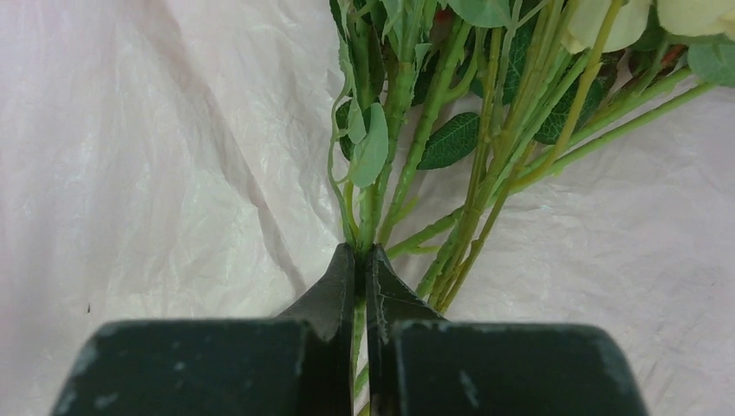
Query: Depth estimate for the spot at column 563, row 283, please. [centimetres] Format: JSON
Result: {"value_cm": 16.9}
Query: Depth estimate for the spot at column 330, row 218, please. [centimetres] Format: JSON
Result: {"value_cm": 17.3}
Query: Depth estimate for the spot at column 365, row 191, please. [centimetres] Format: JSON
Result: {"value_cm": 13.7}
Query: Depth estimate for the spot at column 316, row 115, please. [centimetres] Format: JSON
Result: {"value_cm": 16.7}
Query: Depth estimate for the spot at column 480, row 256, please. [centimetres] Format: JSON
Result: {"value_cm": 17.1}
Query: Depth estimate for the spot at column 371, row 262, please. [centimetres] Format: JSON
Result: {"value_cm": 11.9}
